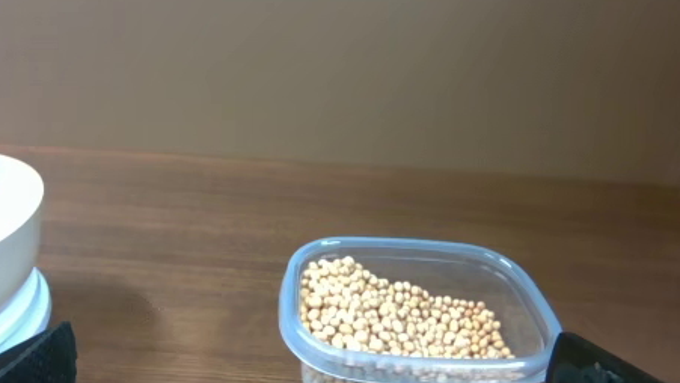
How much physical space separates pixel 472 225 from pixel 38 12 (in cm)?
54.1

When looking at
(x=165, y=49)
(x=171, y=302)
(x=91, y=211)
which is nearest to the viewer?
(x=171, y=302)

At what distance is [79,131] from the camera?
59.8 cm

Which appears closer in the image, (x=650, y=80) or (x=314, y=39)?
(x=314, y=39)

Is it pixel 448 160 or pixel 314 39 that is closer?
pixel 314 39

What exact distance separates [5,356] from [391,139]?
576mm

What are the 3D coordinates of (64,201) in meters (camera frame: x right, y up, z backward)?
(-0.285, -0.010, -0.488)

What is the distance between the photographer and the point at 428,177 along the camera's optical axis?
0.633 meters

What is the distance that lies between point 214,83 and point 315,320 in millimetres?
391

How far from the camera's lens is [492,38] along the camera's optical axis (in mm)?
581

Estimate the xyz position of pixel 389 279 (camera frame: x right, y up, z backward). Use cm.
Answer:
(3.4, -6.2, -34.9)

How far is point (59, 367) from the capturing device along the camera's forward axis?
0.283 ft

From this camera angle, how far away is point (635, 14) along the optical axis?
22.82 inches

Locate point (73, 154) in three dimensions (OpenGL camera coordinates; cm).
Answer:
(-33.0, 4.6, -58.3)

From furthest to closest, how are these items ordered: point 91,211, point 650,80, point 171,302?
point 650,80, point 91,211, point 171,302

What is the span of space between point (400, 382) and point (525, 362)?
6.7 centimetres

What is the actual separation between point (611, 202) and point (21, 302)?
24.62 inches

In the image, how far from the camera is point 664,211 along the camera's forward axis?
608 mm

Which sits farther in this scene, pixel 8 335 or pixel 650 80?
pixel 650 80

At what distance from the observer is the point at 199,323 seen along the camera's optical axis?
358 mm

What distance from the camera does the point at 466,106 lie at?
618mm

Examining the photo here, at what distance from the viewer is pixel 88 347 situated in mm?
324

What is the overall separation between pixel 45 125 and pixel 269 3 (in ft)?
1.054
